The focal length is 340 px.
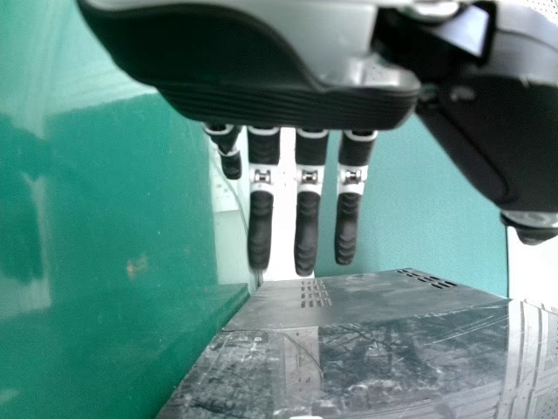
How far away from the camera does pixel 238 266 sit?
443 mm

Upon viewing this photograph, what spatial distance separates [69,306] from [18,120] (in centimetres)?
7.6

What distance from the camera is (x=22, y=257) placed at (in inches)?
3.79

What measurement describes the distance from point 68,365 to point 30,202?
0.07 metres

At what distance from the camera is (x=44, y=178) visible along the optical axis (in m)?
0.11

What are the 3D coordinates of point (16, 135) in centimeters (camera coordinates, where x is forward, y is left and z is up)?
(9.8, 9.7, 2.3)

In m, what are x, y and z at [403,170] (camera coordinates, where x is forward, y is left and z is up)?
(0.661, -0.236, 0.060)

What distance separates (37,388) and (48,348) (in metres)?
0.02

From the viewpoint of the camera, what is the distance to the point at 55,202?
0.390 ft

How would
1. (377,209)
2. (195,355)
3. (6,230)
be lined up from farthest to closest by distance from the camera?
(377,209), (195,355), (6,230)

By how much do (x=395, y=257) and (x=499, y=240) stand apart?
0.877 ft

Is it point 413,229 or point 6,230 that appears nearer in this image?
point 6,230

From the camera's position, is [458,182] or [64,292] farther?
[458,182]

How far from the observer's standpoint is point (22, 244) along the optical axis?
9.7 cm

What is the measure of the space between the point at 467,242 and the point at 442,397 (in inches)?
24.93

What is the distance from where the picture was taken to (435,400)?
130 mm

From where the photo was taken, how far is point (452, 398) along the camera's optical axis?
0.420 feet

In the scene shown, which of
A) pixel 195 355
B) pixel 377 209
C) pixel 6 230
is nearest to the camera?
pixel 6 230

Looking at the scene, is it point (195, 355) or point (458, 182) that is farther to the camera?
point (458, 182)

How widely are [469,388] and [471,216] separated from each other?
630 millimetres

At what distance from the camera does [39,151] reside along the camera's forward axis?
11.1cm

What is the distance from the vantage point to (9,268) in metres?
0.09

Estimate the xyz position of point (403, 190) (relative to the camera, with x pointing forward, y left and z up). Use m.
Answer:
(0.659, -0.235, 0.020)
